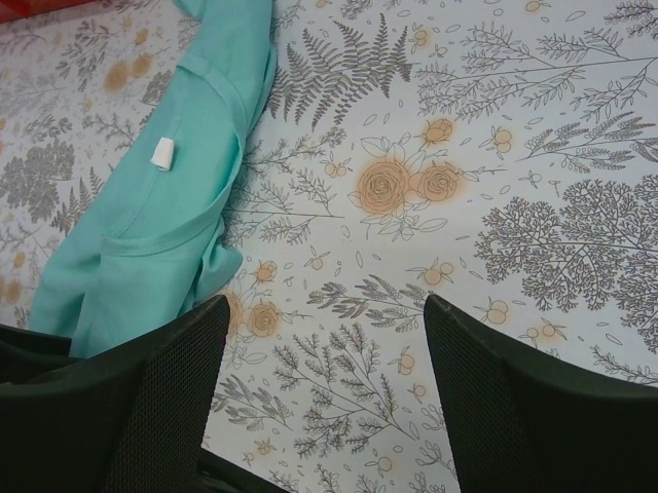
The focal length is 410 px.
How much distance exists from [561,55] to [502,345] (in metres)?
0.255

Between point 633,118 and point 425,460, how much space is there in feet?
0.813

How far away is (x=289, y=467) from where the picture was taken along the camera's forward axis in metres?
0.295

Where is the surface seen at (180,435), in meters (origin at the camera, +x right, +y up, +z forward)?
(-0.038, -0.047, 0.101)

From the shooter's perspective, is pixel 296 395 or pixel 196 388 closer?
pixel 196 388

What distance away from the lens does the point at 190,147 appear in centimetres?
34.3

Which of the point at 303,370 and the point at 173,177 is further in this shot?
the point at 173,177

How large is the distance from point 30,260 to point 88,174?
12.9 cm

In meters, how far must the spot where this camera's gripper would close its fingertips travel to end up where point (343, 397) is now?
0.162

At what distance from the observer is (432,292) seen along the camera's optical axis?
27.4 centimetres

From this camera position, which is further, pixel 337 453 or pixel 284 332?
pixel 284 332

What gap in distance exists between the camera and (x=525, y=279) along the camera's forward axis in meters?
0.251

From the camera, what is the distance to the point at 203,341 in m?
0.119

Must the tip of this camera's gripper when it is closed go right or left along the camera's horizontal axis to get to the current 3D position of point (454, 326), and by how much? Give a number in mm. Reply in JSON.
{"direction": "right", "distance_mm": 37}

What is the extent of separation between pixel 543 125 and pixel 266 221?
216mm

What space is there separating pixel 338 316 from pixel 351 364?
3.5cm

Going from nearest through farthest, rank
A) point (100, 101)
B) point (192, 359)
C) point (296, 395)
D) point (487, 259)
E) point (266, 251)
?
1. point (192, 359)
2. point (487, 259)
3. point (296, 395)
4. point (266, 251)
5. point (100, 101)

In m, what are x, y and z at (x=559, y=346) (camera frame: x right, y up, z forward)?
(0.137, -0.057, 0.237)

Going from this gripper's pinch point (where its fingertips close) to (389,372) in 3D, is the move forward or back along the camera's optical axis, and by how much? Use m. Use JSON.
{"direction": "forward", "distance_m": 0.128}

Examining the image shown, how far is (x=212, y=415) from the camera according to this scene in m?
0.330

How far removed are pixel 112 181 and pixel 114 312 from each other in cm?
13.7

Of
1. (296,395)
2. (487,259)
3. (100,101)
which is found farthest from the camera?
(100,101)

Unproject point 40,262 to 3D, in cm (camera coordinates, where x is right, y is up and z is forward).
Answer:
(-33.6, -1.3, 46.4)

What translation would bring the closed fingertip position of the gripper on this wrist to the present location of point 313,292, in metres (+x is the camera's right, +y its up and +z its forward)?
(-0.011, -0.013, 0.162)

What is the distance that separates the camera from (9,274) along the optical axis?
48.7 cm

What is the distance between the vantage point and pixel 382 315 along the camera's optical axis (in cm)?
28.6

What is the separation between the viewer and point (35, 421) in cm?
5.3
